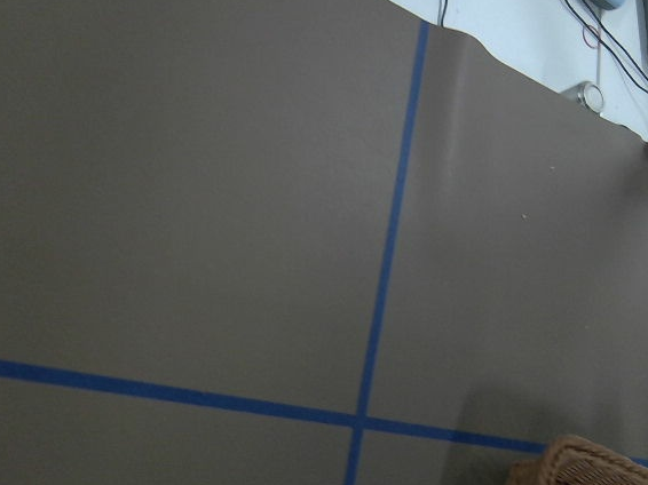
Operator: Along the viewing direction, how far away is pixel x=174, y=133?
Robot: 0.401 meters
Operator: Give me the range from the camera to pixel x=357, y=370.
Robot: 0.440 meters
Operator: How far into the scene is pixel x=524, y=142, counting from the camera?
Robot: 0.574 meters
